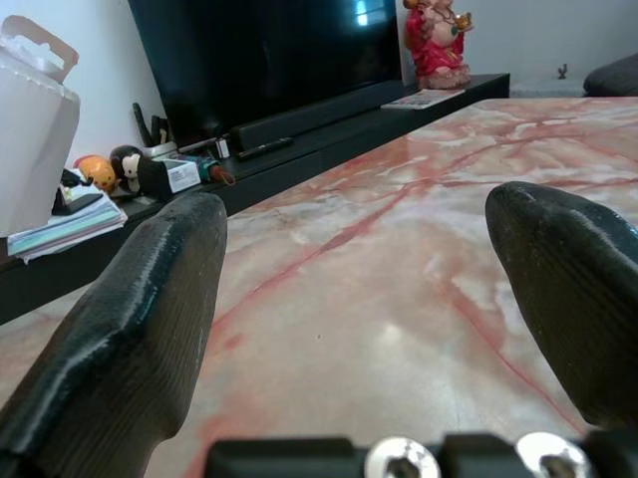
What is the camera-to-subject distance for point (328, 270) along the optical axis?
303mm

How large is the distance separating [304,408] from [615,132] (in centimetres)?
46.6

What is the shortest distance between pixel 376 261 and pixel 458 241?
0.209 ft

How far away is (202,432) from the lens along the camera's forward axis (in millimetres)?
194

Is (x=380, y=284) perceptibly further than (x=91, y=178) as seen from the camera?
No

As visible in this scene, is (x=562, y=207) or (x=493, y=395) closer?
(x=562, y=207)

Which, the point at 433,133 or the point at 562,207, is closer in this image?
the point at 562,207

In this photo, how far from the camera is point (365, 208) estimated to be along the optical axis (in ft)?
1.28

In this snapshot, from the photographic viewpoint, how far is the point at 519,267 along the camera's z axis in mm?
85

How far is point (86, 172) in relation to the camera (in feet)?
3.72

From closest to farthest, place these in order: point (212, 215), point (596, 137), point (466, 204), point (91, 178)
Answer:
point (212, 215)
point (466, 204)
point (596, 137)
point (91, 178)

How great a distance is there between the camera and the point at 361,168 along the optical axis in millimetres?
500

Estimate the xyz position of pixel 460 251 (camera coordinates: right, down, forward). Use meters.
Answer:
(0.105, 0.014, 0.292)

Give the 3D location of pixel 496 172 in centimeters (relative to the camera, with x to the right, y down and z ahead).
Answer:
(18.4, -6.0, 40.8)

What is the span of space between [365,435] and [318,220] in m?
0.23

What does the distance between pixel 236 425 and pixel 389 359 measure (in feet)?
0.27

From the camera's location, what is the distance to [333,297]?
0.27m

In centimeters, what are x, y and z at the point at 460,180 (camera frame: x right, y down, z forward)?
(14.6, -5.2, 40.7)

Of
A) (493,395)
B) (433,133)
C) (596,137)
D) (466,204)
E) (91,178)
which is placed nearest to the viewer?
(493,395)

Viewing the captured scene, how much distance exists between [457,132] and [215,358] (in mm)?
464

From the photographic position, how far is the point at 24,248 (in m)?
0.84

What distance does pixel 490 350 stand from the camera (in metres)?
0.20

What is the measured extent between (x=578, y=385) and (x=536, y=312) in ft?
0.05
